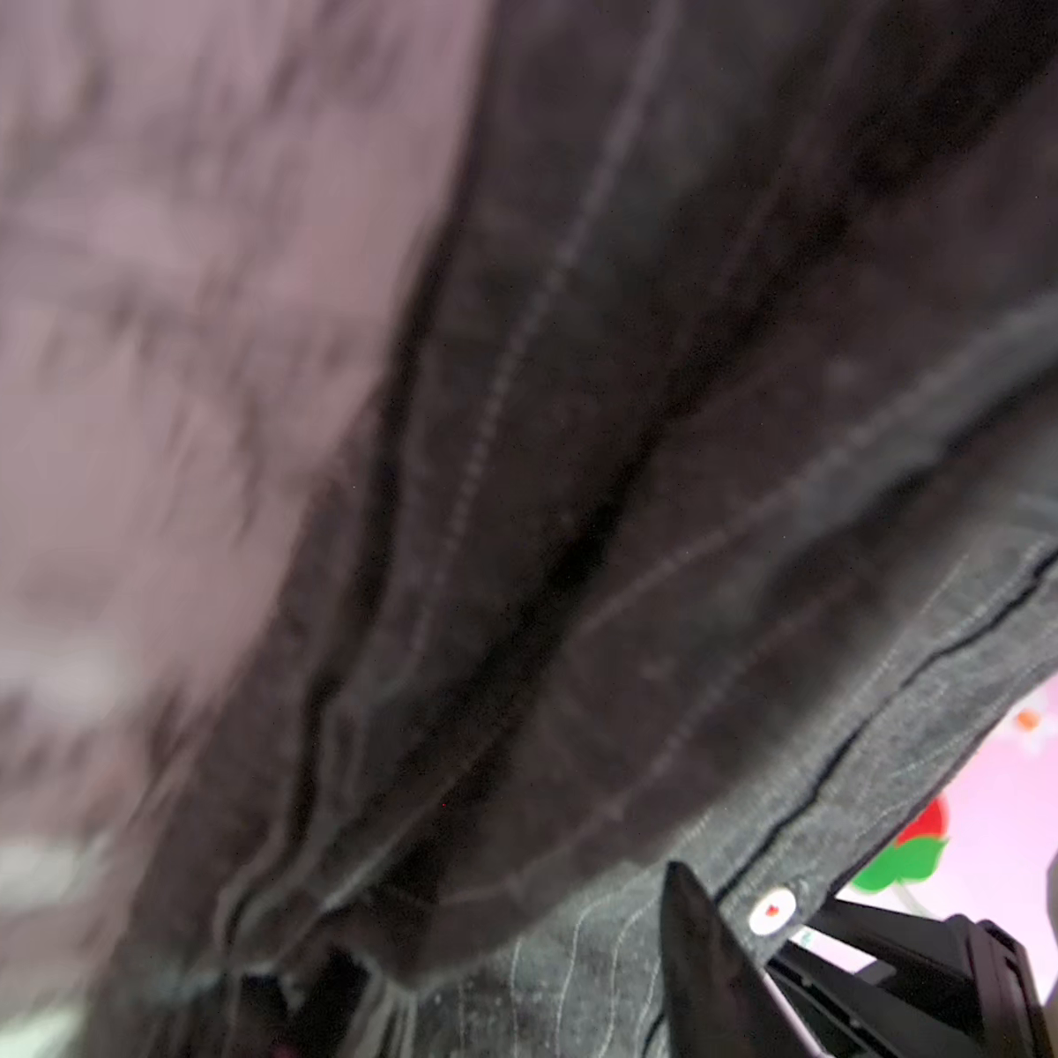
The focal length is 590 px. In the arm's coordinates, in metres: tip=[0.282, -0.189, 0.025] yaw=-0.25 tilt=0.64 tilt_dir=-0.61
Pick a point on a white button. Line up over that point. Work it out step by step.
White button: pixel (774, 909)
Spot straight below the gripper: (490, 820)
Error right in the picture ≈ 0.060 m
Error up in the picture ≈ -0.057 m
Picture right, in the arm's axes = (cos(yaw), sin(yaw)) = (cos(-0.25), sin(-0.25)) = (0.969, -0.247)
Picture up, in the arm's axes = (-sin(yaw), cos(yaw)) = (0.247, 0.969)
Move = error right × picture right + error up × picture up = 0.060 × (0.969, -0.247) + (-0.057) × (0.247, 0.969) = (0.044, -0.070) m
Goal = tip + move = (0.282, -0.189) + (0.044, -0.070) = (0.326, -0.259) m
Length of the move = √(0.044² + (-0.070)²) = 0.083 m
Lined up before the move (within 0.02 m)? 0.083 ≥ 0.02, so no
